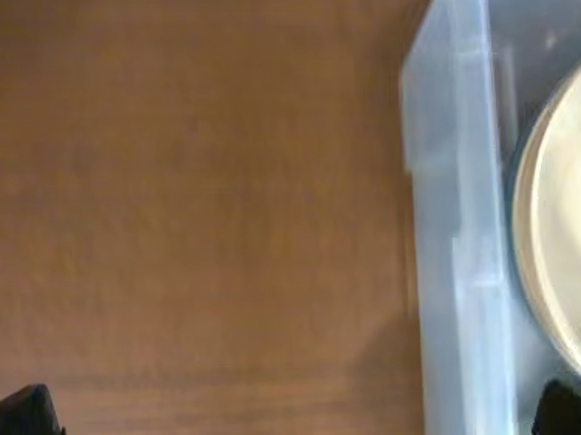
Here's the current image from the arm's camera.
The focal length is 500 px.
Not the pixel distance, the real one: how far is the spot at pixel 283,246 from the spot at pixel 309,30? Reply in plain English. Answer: Estimated: 13.5cm.
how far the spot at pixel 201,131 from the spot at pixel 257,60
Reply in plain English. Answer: approx 5.6cm
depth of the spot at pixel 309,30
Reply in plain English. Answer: 31.5cm.
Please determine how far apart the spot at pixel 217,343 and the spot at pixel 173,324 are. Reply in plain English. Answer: Roughly 2.7cm in a straight line.
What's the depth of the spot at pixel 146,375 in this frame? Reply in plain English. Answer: 28.8cm.
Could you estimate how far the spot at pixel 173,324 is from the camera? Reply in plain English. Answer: It's 29.2cm away.
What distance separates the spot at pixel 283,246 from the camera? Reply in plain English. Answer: 30.0cm or so.
